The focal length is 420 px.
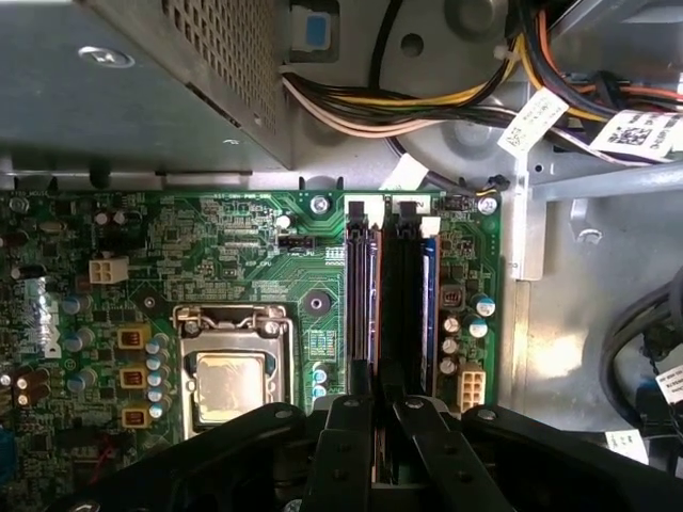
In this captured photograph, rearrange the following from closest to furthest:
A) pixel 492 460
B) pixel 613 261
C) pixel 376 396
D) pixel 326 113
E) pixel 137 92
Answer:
pixel 137 92 → pixel 492 460 → pixel 376 396 → pixel 326 113 → pixel 613 261

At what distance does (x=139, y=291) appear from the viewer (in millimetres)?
188

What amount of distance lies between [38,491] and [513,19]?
0.288 meters

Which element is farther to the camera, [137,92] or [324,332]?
[324,332]

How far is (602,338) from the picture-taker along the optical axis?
205 millimetres

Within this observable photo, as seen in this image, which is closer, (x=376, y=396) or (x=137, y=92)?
(x=137, y=92)

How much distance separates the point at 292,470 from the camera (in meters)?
0.106

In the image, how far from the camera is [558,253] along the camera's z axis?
0.201 meters

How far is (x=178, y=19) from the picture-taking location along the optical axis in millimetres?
62

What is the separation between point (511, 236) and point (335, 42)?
117 millimetres

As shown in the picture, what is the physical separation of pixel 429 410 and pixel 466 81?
0.466 feet

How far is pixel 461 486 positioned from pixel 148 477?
5.9 centimetres

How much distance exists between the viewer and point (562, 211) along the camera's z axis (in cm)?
19.8

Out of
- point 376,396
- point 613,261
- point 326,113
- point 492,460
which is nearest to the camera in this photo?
point 492,460

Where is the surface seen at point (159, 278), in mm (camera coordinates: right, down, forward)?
(-81, 8, 187)

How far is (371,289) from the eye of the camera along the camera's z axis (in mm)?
162

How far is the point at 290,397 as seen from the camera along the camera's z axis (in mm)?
189

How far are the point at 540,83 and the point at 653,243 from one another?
4.28 inches

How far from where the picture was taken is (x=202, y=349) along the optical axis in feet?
0.611

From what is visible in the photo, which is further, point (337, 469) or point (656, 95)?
point (656, 95)

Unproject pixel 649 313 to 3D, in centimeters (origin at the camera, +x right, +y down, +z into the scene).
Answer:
(14.1, 2.4, 19.2)

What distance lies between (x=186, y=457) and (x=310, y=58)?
0.536ft

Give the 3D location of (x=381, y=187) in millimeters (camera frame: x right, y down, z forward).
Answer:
(17, -32, 186)
